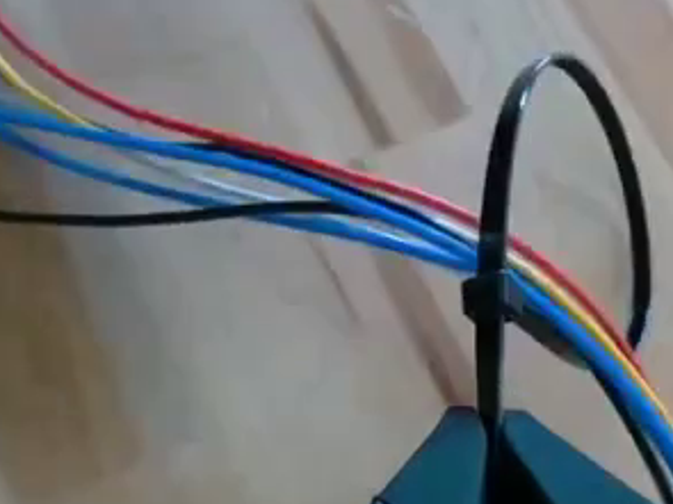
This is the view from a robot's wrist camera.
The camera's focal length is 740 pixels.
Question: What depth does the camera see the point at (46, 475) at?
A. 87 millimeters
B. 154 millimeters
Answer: B

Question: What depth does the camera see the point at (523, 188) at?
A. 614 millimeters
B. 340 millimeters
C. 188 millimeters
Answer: C

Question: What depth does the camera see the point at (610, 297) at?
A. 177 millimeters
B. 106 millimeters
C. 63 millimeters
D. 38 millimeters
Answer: A

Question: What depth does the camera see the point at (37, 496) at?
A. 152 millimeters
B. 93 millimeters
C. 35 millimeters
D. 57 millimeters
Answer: A

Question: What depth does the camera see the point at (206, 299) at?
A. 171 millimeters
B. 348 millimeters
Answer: A

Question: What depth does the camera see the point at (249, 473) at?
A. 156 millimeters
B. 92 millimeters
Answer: A

